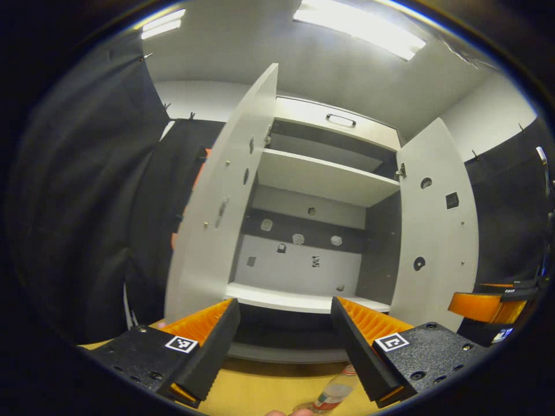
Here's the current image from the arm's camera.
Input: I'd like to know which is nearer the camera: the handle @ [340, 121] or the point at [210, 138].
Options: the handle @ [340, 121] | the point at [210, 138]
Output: the handle @ [340, 121]
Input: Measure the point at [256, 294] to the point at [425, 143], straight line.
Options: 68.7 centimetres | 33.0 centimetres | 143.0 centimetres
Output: 68.7 centimetres
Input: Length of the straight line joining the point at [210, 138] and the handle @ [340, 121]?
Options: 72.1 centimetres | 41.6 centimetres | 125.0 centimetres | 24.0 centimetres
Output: 72.1 centimetres
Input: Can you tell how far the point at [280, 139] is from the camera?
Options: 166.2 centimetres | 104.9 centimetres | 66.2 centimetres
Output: 66.2 centimetres
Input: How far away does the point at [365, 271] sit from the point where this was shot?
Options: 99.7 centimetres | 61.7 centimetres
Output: 61.7 centimetres
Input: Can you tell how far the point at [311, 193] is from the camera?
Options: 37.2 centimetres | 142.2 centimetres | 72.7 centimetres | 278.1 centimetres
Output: 72.7 centimetres
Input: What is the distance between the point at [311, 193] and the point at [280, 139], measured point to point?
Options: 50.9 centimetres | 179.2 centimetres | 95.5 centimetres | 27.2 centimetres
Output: 27.2 centimetres
